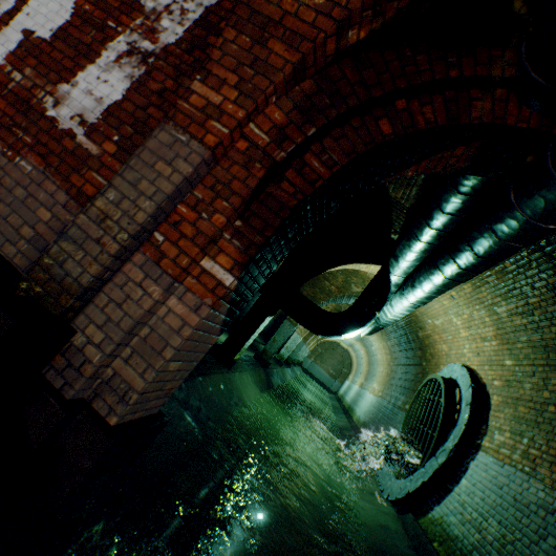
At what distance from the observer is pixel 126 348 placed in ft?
7.90

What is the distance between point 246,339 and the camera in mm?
7456

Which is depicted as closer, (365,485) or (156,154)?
(156,154)

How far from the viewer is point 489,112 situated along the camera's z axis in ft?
8.23

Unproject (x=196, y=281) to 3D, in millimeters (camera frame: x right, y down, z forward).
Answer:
(-589, 28, 2476)

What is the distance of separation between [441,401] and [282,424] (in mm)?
3914

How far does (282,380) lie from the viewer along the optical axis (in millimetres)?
14919

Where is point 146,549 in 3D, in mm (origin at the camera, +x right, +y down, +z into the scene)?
(-859, 1778, 2220)

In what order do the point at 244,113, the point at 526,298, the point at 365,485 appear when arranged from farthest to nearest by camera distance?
the point at 365,485, the point at 526,298, the point at 244,113

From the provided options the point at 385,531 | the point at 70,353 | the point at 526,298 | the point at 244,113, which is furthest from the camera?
the point at 385,531

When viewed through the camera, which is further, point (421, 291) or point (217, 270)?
point (421, 291)

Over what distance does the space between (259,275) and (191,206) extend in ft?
2.57

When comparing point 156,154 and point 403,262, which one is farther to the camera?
point 403,262

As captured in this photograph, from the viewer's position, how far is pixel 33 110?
299 cm

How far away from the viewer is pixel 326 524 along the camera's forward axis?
4983 mm

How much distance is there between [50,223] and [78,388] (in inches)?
51.4

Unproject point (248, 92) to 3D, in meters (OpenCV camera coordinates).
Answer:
(-0.21, -1.34, 2.47)

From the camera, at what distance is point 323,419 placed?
14818 millimetres

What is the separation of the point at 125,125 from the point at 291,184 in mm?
1489

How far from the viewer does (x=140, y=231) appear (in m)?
2.40

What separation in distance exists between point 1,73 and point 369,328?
11.1 metres

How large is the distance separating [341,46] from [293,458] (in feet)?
22.2

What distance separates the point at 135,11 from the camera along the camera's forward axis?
10.3 feet
